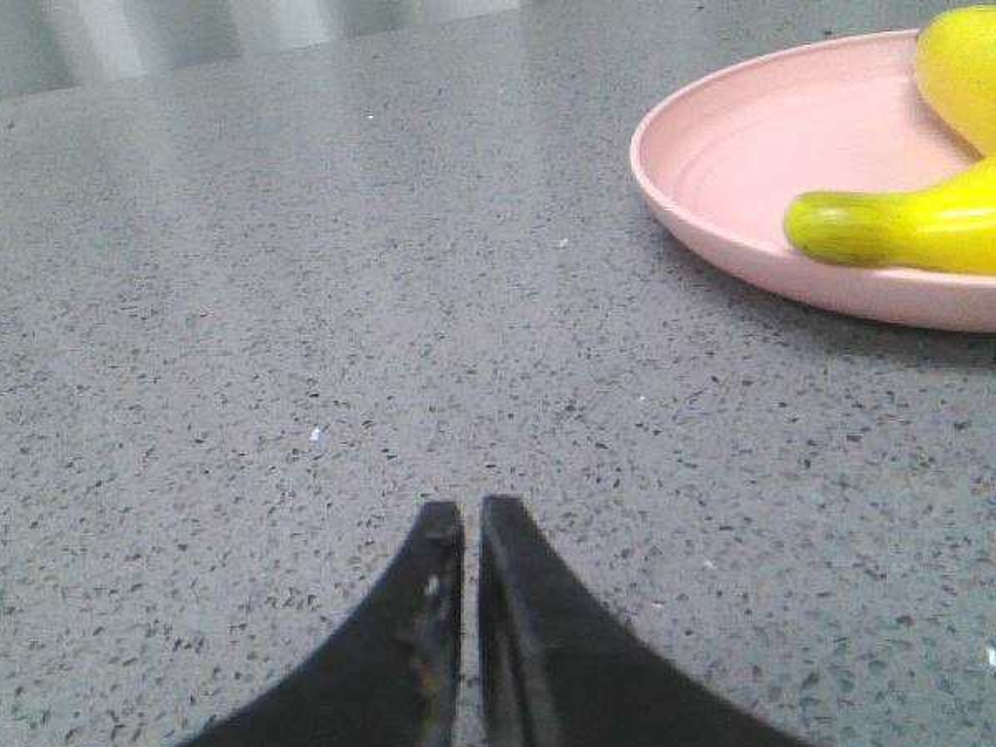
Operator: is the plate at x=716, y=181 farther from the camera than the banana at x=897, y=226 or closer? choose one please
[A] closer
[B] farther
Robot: [B] farther
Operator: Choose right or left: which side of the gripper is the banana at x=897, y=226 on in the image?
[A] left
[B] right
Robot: [B] right
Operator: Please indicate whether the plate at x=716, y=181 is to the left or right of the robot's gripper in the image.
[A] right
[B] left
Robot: [A] right
